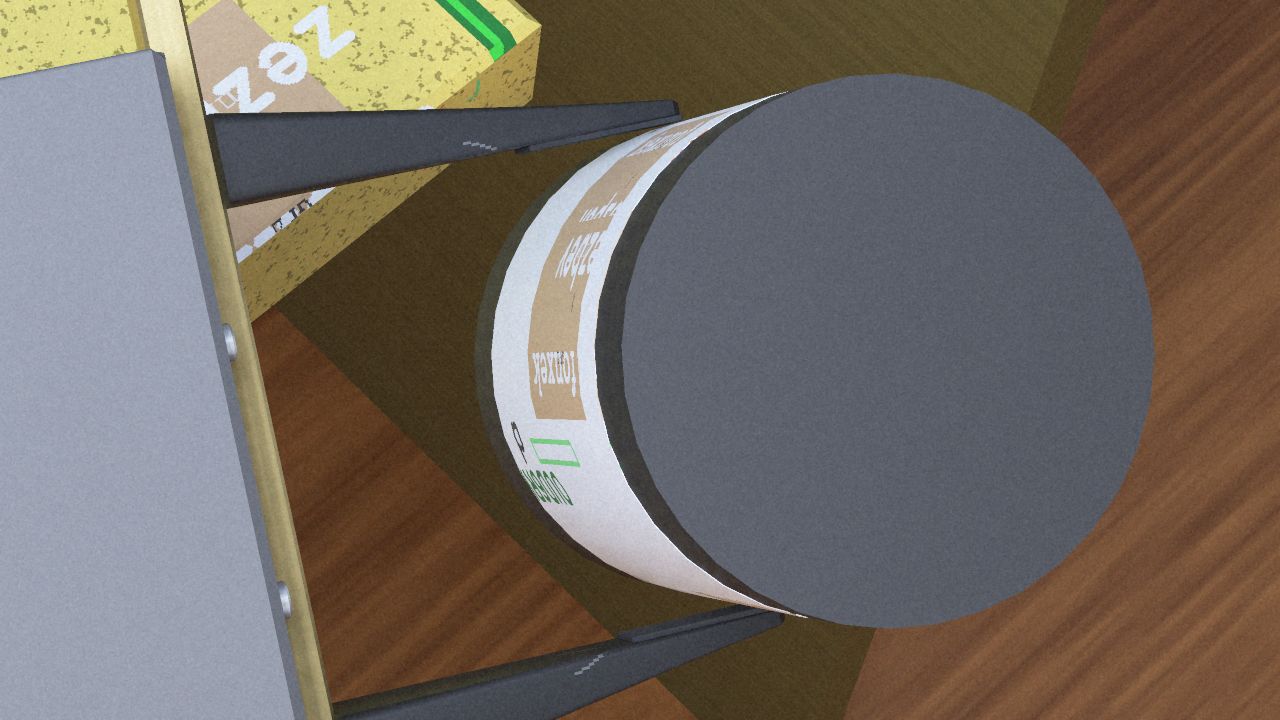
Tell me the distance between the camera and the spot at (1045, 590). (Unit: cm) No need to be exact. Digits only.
144
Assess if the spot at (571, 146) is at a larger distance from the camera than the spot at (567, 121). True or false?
True.
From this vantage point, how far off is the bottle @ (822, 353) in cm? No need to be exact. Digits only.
47
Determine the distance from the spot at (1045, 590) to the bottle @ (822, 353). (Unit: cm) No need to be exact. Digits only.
98
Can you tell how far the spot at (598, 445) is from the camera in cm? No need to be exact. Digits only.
48
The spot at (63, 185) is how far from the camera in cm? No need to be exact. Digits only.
49
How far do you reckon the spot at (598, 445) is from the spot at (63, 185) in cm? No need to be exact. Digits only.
8
